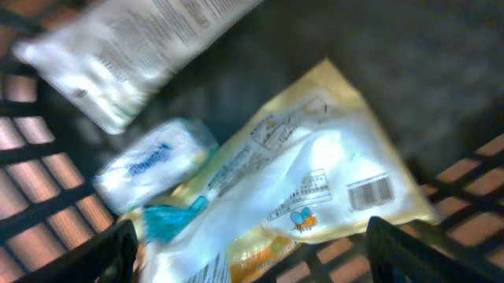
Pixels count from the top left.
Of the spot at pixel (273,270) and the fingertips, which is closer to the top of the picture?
the fingertips

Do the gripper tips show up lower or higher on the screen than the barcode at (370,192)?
lower

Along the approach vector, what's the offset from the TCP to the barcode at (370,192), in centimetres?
6.0 centimeters

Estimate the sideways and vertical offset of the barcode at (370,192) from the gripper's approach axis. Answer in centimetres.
7.5 centimeters right and 2.7 centimeters down

